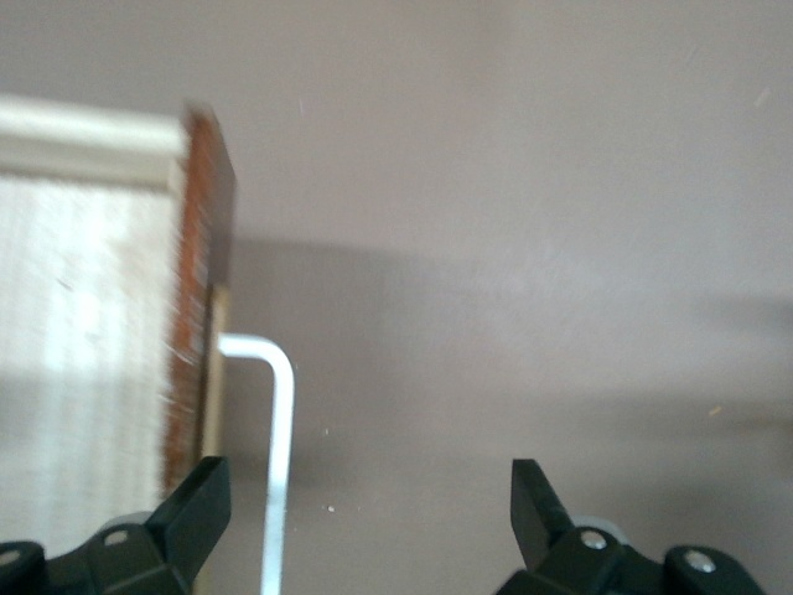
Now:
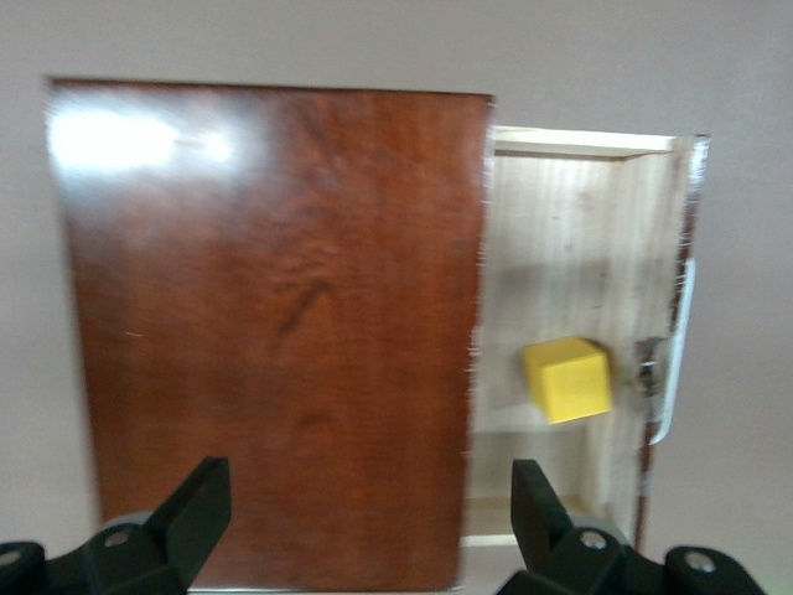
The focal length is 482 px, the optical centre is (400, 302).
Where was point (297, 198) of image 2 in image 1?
out of view
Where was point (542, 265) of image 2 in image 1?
[39, 372]
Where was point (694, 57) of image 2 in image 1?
[410, 109]
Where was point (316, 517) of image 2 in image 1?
out of view
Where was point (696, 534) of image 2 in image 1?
out of view
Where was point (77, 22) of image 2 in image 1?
out of view
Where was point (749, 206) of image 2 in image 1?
[507, 301]
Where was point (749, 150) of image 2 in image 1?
[496, 227]
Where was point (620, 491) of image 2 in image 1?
out of view
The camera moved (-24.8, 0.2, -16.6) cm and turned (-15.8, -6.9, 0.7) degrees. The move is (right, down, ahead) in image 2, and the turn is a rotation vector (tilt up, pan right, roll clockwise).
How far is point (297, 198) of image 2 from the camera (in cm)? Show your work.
Match in image 1: out of view, so can't triangulate
Depth ≈ 28.8 cm
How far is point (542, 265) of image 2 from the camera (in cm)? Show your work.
Match in image 1: (39, 372)
Lens distortion: small
Without the rotation = (39, 372) rotated by (15.8, 6.9, -0.7) degrees = (123, 242)
Disparity in x = 123 - 542 = -419 px
Pixels from centre = 123 - 400 = -277 px
Depth = (focal length * move right - pixels from centre * move ahead) / disparity = (482 * (-24.8) - (-277) * (-16.6)) / (-419) = (-11953.6 - 4598.2) / (-419) = -16551.8 / (-419) = 39.5 cm
